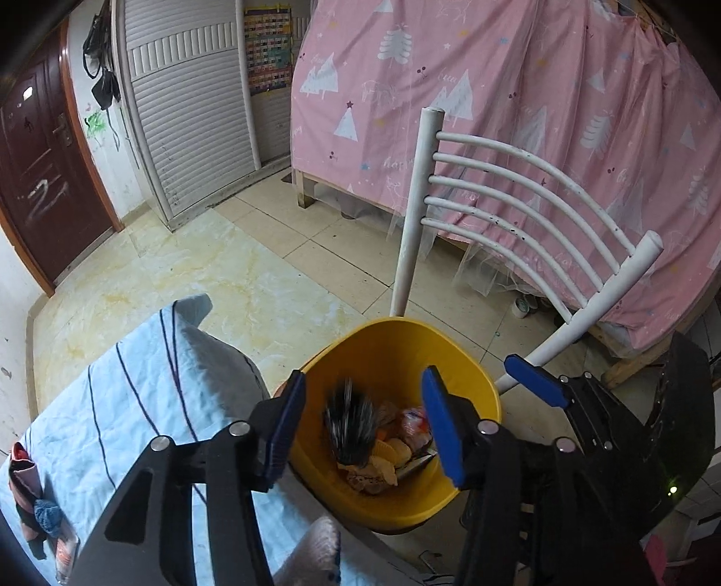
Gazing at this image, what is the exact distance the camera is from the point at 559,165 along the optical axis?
0.692 meters

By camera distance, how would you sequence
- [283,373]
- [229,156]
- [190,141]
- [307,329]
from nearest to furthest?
[283,373] → [307,329] → [190,141] → [229,156]

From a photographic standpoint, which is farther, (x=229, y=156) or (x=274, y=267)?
(x=229, y=156)

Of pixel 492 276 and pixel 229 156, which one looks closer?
pixel 492 276

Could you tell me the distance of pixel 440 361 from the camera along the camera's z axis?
1.150ft

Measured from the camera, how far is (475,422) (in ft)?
0.267

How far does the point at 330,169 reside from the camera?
120.3 cm

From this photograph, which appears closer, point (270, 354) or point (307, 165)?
point (270, 354)

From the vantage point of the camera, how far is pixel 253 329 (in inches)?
41.99

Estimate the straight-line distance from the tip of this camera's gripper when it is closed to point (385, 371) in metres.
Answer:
0.304

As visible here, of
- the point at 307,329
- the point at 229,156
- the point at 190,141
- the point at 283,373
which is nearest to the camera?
the point at 283,373

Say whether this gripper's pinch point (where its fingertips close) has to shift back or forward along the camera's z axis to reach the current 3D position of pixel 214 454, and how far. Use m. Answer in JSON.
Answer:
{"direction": "back", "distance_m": 0.069}

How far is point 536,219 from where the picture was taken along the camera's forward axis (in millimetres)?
304

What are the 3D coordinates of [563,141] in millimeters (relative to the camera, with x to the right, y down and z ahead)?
(689, -566, 626)

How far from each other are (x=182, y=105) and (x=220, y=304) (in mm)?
1175

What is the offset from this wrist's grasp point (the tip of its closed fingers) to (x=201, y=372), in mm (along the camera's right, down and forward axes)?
(-116, 12, 42)

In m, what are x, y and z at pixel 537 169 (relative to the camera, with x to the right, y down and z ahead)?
(0.634, -0.499, 0.763)

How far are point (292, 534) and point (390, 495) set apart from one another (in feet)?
0.970

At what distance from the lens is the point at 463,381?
1.071 ft

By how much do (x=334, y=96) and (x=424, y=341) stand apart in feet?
3.757

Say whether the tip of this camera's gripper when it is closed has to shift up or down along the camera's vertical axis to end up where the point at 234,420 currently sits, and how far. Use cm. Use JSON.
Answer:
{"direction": "down", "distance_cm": 4.0}

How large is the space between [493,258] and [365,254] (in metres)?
0.621

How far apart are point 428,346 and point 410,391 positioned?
0.139 metres

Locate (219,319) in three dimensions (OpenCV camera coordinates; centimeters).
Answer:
(-61.4, 5.3, 108.3)

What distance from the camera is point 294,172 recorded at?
1.371m

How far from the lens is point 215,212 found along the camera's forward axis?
60.89 inches

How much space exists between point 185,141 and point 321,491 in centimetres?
176.9
